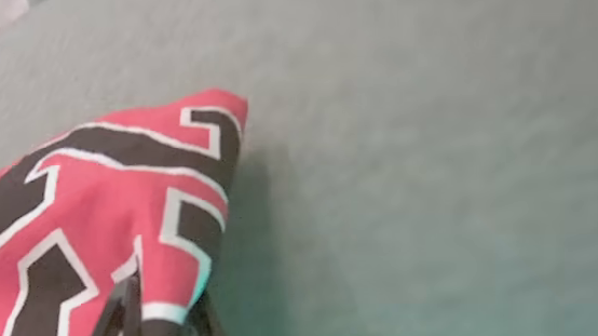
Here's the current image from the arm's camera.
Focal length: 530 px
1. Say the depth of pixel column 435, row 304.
12.3 cm or so.
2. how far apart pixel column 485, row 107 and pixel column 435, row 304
I'd say 5.2 cm.
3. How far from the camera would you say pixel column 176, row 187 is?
Maybe 11.7 cm.
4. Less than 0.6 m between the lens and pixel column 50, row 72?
Yes
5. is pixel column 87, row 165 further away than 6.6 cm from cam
Yes
